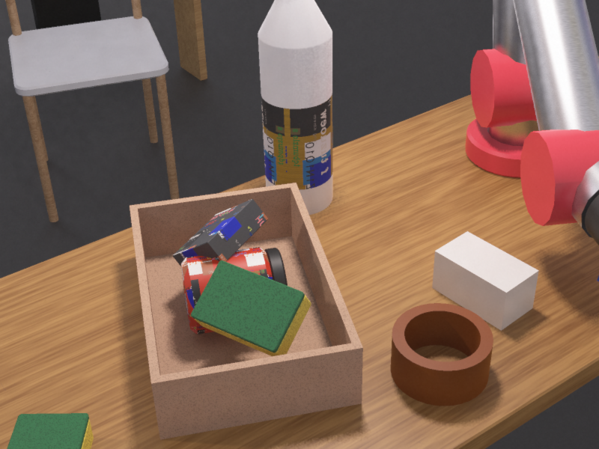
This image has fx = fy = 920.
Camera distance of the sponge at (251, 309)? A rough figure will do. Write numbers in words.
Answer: Ninety centimetres.
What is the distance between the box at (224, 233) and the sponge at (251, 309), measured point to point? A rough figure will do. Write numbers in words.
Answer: Eleven centimetres.
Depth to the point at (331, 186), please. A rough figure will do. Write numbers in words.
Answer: One hundred twenty centimetres.
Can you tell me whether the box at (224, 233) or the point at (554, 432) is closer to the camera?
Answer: The box at (224, 233).
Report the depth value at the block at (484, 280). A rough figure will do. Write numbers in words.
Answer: Ninety-eight centimetres.
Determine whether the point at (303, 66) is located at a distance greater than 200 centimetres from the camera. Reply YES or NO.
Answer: NO.
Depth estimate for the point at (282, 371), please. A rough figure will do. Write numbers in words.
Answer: Eighty-seven centimetres.
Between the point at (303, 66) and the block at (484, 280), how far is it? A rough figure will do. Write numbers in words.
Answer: Thirty-two centimetres.
